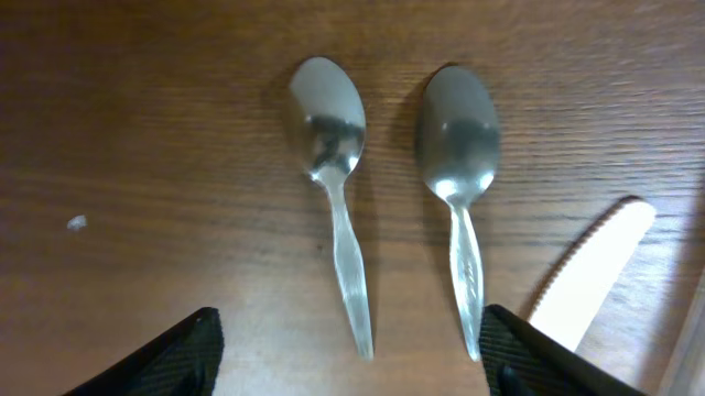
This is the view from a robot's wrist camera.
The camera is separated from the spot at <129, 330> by 18.3 centimetres.
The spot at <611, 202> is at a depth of 13.6 centimetres.
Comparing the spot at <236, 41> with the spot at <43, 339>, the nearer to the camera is the spot at <236, 41>.
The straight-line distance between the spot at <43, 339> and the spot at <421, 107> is 22.8 centimetres.
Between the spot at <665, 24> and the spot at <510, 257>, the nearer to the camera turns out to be the spot at <665, 24>.
